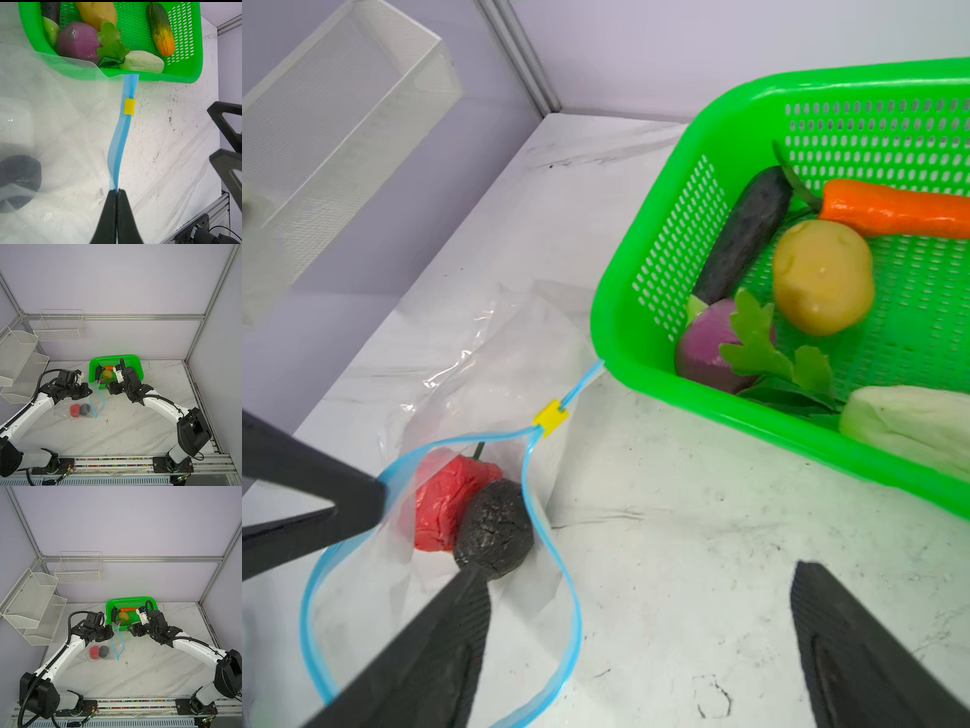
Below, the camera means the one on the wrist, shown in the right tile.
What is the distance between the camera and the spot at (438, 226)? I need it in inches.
24.6
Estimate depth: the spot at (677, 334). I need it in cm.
33.9
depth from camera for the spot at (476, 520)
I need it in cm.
31.2
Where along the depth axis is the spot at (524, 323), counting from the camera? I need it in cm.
45.4
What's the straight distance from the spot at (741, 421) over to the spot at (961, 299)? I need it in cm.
20.3
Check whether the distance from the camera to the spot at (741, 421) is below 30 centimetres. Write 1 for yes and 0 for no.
1
